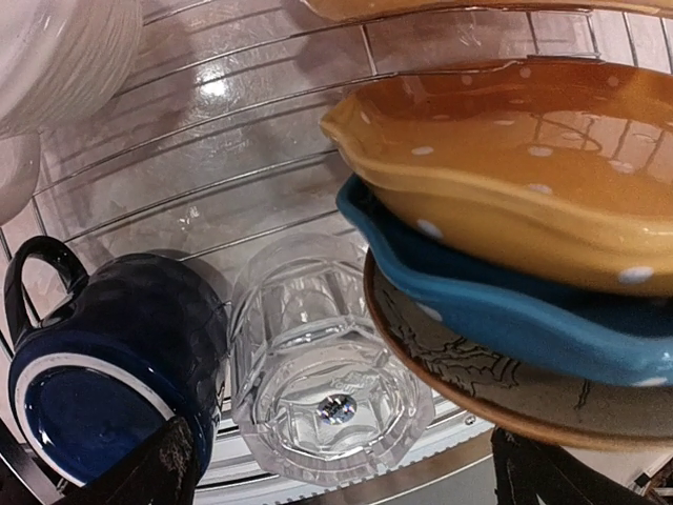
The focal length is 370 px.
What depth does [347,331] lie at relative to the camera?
115mm

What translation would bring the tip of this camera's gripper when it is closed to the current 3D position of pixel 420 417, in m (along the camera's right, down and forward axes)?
(0.028, 0.007, 0.027)

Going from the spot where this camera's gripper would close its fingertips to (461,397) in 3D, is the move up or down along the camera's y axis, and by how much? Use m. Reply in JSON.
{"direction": "up", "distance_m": 0.018}

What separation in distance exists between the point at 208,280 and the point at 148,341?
0.10m

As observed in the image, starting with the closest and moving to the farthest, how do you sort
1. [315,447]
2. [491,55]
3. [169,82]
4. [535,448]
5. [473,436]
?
[535,448] → [315,447] → [169,82] → [491,55] → [473,436]

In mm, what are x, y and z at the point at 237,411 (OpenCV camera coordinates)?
(-33, 52, 111)

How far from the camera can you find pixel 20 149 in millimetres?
122

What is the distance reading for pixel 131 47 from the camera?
0.408 ft

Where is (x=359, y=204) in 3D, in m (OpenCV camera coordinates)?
(0.007, -0.015, 0.114)

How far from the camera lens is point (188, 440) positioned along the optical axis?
9.1 cm

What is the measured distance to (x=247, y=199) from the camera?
19.7 centimetres

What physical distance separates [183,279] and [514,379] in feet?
0.47

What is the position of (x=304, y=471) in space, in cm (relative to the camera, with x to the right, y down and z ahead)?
(-1.2, 7.8, 11.7)

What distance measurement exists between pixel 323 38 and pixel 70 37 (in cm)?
13.8

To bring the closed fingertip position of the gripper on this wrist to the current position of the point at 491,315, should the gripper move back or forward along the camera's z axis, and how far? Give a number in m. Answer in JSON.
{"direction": "back", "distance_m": 0.027}

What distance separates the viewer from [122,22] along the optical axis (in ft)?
0.34

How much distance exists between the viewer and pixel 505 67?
18.7cm

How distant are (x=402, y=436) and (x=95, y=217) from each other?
0.19 meters

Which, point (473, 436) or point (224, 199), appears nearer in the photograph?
point (224, 199)

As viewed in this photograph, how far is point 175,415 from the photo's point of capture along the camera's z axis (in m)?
0.10

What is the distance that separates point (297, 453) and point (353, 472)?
2.5cm

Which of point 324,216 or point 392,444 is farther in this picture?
point 324,216

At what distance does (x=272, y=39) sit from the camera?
6.91 inches

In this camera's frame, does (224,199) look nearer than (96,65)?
No

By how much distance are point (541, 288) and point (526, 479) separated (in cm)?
5.1

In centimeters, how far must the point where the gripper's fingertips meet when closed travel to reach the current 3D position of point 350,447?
3.1

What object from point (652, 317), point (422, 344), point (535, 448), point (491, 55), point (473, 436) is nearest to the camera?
point (652, 317)
